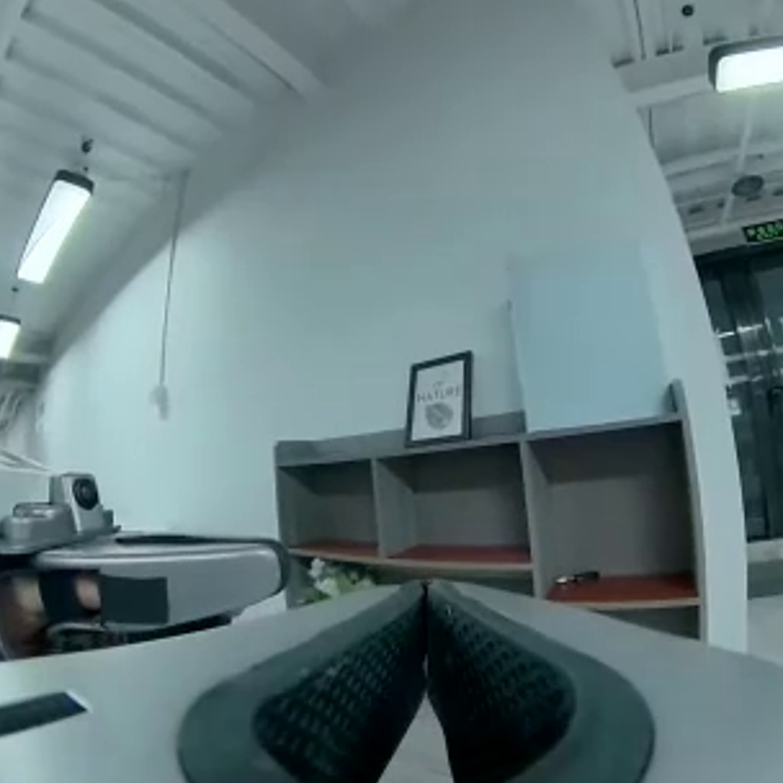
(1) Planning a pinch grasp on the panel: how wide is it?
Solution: It measures about 10.0 inches.
